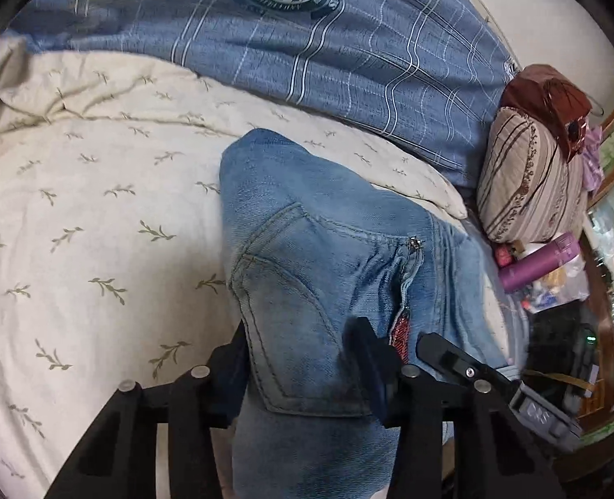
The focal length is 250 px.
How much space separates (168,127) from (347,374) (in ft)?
0.788

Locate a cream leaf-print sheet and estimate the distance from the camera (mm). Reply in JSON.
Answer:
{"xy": [98, 223], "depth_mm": 121}

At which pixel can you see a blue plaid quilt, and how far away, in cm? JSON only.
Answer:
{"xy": [344, 58], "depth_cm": 27.5}

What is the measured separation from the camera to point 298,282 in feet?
0.345

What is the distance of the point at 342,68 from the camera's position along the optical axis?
0.952ft

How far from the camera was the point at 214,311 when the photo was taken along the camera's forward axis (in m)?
0.134

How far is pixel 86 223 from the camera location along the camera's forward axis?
0.381 ft

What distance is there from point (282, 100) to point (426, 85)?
268 millimetres

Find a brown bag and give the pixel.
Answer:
(550,95)

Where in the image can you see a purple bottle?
(541, 264)

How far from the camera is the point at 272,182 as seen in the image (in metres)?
0.130

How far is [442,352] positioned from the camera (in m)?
0.128

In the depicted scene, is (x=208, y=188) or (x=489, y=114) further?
(x=489, y=114)

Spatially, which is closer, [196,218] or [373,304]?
[373,304]

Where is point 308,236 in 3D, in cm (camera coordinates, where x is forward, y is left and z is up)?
(11.7, -0.1, 0.6)

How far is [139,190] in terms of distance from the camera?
14.7 centimetres

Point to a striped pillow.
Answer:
(529, 182)

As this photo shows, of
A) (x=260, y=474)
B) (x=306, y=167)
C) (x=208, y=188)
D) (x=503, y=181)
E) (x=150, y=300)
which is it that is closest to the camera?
(x=260, y=474)

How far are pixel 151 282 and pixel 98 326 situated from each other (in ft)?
0.137

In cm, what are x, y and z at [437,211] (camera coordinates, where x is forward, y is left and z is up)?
(35.0, -20.2, 6.0)

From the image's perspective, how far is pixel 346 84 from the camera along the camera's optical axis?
0.996 feet

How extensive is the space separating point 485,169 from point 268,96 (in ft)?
1.621
